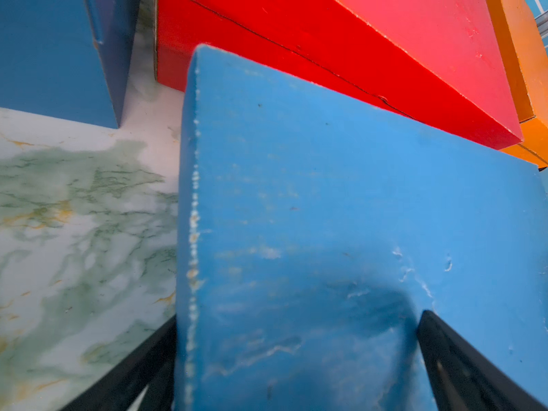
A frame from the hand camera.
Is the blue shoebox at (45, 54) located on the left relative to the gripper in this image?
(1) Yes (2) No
1

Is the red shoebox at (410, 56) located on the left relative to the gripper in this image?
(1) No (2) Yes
1

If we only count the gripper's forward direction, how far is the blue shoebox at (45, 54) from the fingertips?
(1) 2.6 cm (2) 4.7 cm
2

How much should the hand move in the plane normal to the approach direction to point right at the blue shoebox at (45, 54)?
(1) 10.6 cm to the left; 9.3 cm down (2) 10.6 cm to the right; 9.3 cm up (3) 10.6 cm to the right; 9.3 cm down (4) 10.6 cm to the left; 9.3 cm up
4

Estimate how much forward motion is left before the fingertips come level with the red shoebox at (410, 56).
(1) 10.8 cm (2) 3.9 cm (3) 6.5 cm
1

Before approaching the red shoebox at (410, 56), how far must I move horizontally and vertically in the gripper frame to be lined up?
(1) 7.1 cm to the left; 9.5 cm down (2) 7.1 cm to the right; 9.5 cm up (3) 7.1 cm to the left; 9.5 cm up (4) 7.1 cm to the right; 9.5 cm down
2

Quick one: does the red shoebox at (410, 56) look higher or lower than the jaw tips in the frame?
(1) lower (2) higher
2

